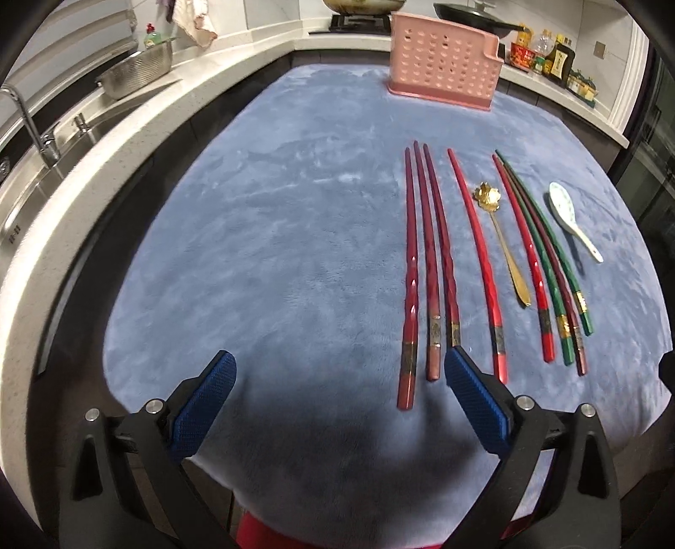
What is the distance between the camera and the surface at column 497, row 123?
The surface at column 497, row 123 sits about 0.308 meters away.
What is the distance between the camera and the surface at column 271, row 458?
The surface at column 271, row 458 sits about 0.116 meters away.
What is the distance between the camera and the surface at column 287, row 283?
The surface at column 287, row 283 sits about 0.171 meters away.
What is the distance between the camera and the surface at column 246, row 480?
The surface at column 246, row 480 sits about 0.108 meters away.
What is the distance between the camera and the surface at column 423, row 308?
The surface at column 423, row 308 sits about 0.160 meters away.
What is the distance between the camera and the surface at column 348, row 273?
The surface at column 348, row 273 sits about 0.174 meters away.
